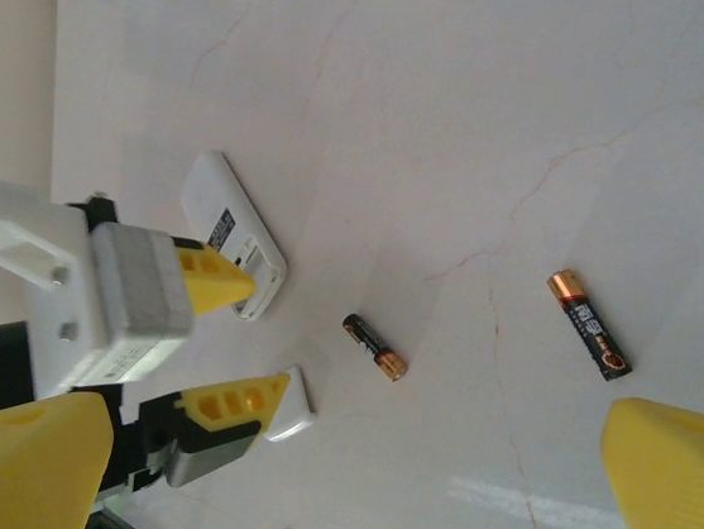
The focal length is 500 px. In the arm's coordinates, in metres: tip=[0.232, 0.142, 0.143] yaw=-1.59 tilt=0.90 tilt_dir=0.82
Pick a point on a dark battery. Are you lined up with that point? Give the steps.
Dark battery: pixel (571, 296)
Going straight down, the gripper lands at: (585, 353)
Gap right in the picture ≈ -0.004 m
Gap up in the picture ≈ 0.021 m
Picture right, in the arm's axes = (cos(yaw), sin(yaw)) = (cos(-1.59), sin(-1.59)) = (-0.019, -1.000)
Picture up, in the arm's axes = (-sin(yaw), cos(yaw)) = (1.000, -0.019)
Move = gap right * picture right + gap up * picture up = -0.004 * (-0.019, -1.000) + 0.021 * (1.000, -0.019) = (0.021, 0.004) m
New position = tip + move = (0.232, 0.142) + (0.021, 0.004) = (0.253, 0.146) m
Distance to move = sqrt(0.021^2 + 0.004^2) = 0.021 m
Lined up (within 0.02 m)? 0.021 >= 0.02, so no
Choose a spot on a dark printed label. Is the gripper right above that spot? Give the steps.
Dark printed label: pixel (226, 224)
Going straight down, the gripper lands at: (585, 353)
Gap right in the picture ≈ -0.228 m
Gap up in the picture ≈ 0.065 m
Picture right, in the arm's axes = (cos(yaw), sin(yaw)) = (cos(-1.59), sin(-1.59)) = (-0.019, -1.000)
Picture up, in the arm's axes = (-sin(yaw), cos(yaw)) = (1.000, -0.019)
Move = gap right * picture right + gap up * picture up = -0.228 * (-0.019, -1.000) + 0.065 * (1.000, -0.019) = (0.069, 0.227) m
New position = tip + move = (0.232, 0.142) + (0.069, 0.227) = (0.301, 0.369) m
Distance to move = sqrt(0.069^2 + 0.227^2) = 0.237 m
Lined up (within 0.02 m)? 0.237 >= 0.02, so no
